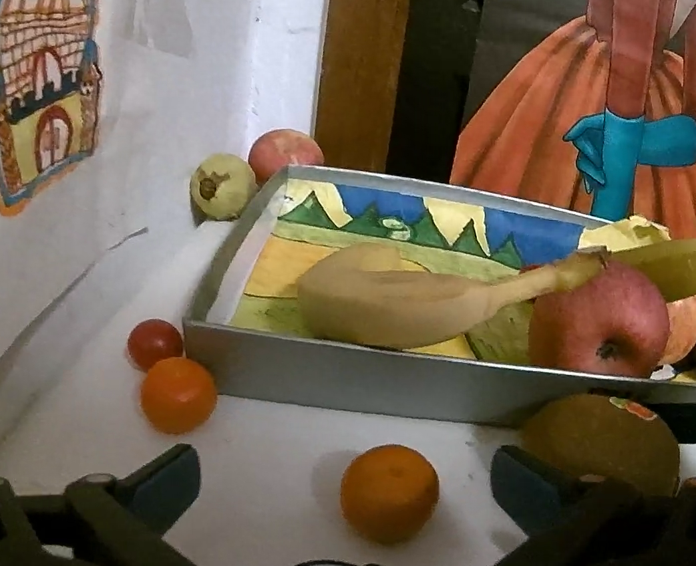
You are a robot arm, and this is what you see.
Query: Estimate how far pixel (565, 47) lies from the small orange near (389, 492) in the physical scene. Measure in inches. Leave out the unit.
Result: 27.3
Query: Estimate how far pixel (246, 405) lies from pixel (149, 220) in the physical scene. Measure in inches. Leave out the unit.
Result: 6.3
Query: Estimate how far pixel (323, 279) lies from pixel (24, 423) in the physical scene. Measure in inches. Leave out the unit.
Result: 5.7
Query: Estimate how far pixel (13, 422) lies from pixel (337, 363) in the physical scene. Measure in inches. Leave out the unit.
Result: 5.6
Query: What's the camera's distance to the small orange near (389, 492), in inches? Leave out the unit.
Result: 5.7
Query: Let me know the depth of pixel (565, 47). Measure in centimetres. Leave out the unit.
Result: 61.4
